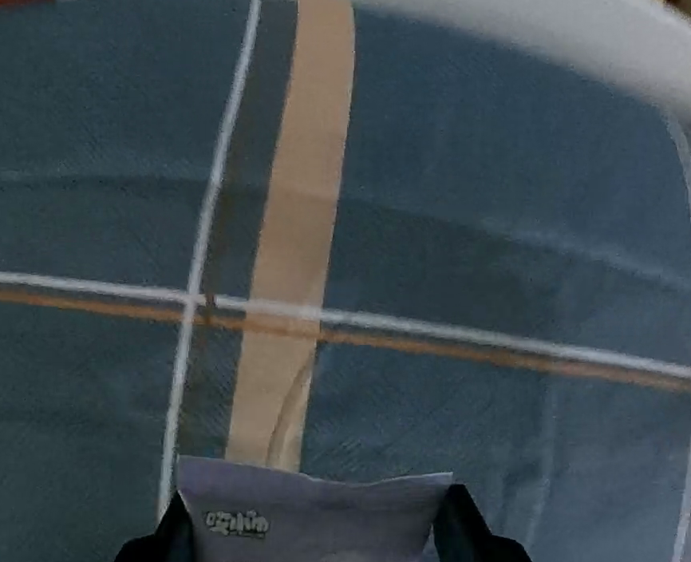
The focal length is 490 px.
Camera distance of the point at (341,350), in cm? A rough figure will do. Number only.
16
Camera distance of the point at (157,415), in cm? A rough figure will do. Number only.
15
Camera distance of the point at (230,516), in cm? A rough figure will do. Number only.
8
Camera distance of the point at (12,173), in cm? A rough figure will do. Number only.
16
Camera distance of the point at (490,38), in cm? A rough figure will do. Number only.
22
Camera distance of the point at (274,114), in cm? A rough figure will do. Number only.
18
